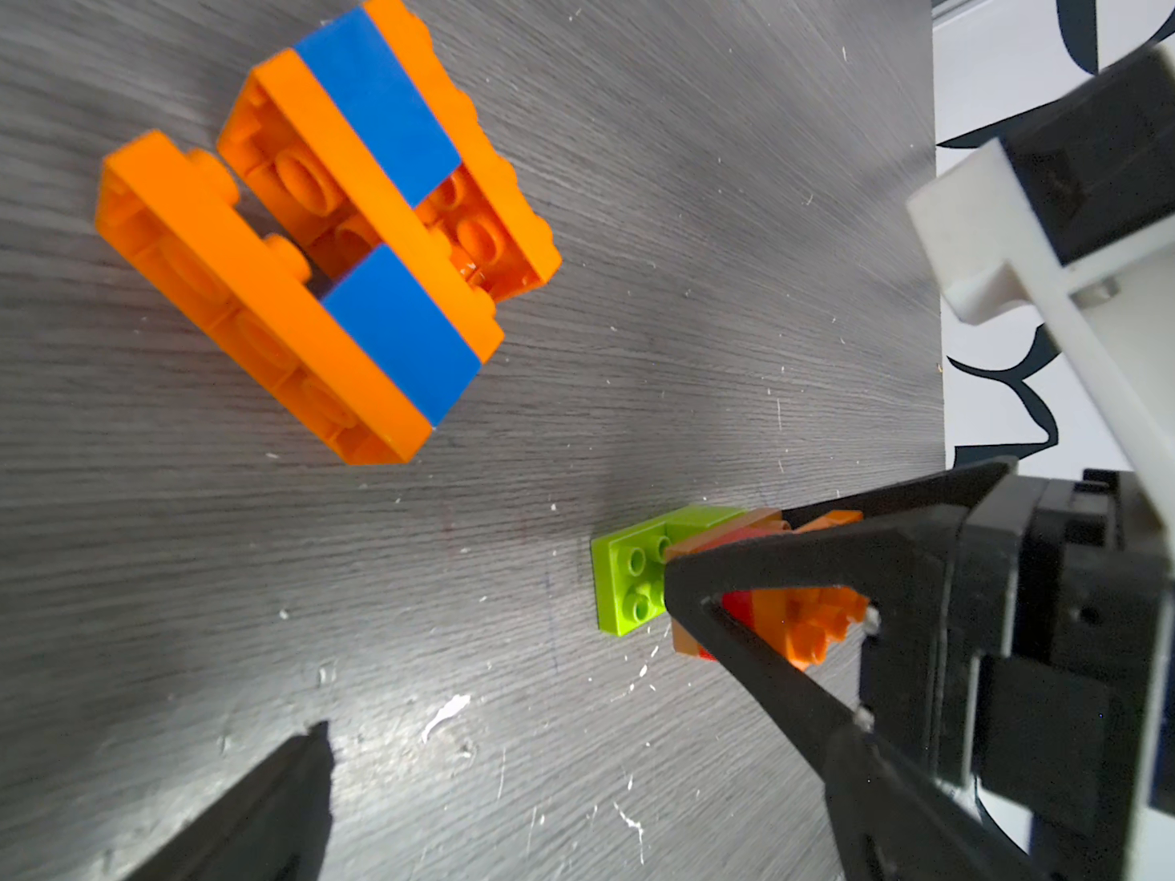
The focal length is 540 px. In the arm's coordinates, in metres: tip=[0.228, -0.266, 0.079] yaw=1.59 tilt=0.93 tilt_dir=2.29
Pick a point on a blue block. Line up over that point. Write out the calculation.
Blue block: pixel (357, 68)
Spot straight below the gripper: (391, 686)
Gap right in the picture ≈ -0.029 m
Gap up in the picture ≈ 0.125 m
Picture right, in the arm's axes = (cos(yaw), sin(yaw)) = (cos(1.59), sin(1.59)) = (-0.019, 1.000)
Picture up, in the arm's axes = (-sin(yaw), cos(yaw)) = (-1.000, -0.019)
Move = gap right · picture right + gap up · picture up = -0.029 · (-0.019, 1.000) + 0.125 · (-1.000, -0.019) = (-0.124, -0.031) m
New position = tip + move = (0.228, -0.266) + (-0.124, -0.031) = (0.104, -0.297) m
Length of the move = √((-0.124)² + (-0.031)²) = 0.128 m
Lined up to begin with (within 0.02 m)? 0.128 ≥ 0.02, so no
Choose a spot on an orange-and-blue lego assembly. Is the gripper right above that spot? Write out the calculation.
Orange-and-blue lego assembly: pixel (357, 145)
Spot straight below the gripper: (391, 686)
Gap right in the picture ≈ -0.028 m
Gap up in the picture ≈ 0.110 m
Picture right, in the arm's axes = (cos(yaw), sin(yaw)) = (cos(1.59), sin(1.59)) = (-0.019, 1.000)
Picture up, in the arm's axes = (-sin(yaw), cos(yaw)) = (-1.000, -0.019)
Move = gap right · picture right + gap up · picture up = -0.028 · (-0.019, 1.000) + 0.110 · (-1.000, -0.019) = (-0.109, -0.030) m
New position = tip + move = (0.228, -0.266) + (-0.109, -0.030) = (0.119, -0.296) m
Length of the move = √((-0.109)² + (-0.030)²) = 0.113 m
Lined up (within 0.02 m)? 0.113 ≥ 0.02, so no
